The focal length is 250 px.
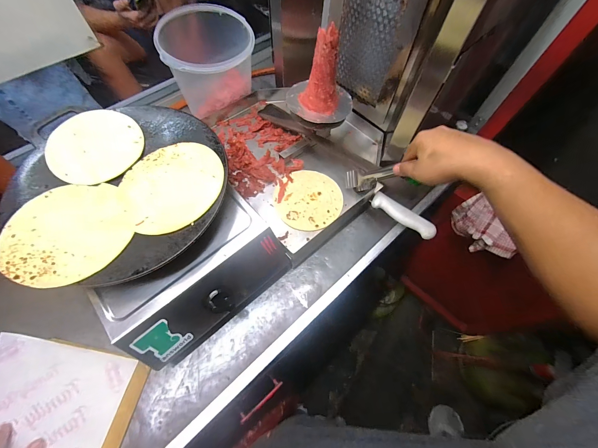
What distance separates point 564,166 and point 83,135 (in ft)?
2.79

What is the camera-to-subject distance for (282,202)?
541mm

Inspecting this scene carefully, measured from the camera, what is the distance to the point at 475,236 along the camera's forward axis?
25.41 inches

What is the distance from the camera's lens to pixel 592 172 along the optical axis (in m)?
0.40

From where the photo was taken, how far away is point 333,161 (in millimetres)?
625

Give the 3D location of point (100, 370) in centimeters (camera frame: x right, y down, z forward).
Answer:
(-33.1, 24.4, 42.5)

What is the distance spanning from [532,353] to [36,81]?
184.2cm

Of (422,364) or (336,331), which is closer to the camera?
(422,364)

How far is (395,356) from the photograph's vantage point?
121.1 centimetres

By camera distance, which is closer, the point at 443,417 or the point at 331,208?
the point at 331,208

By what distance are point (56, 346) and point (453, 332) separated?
4.161ft

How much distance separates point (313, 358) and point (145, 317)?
3.677ft

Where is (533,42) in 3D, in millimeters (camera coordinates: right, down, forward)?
(407, -315, 442)

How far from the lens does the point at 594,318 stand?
255 mm

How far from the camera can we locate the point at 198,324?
1.368 feet

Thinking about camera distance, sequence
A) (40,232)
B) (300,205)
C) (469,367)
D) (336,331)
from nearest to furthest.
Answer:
(40,232)
(300,205)
(469,367)
(336,331)

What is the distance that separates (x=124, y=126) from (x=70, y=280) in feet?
0.92

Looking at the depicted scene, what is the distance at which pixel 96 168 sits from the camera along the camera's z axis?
437mm

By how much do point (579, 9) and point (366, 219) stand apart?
45.1cm

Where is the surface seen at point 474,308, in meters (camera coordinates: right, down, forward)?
(0.693, 0.332, 1.006)

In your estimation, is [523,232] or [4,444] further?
[4,444]

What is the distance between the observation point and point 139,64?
3.568ft

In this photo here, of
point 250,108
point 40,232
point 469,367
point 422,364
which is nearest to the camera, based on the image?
point 40,232
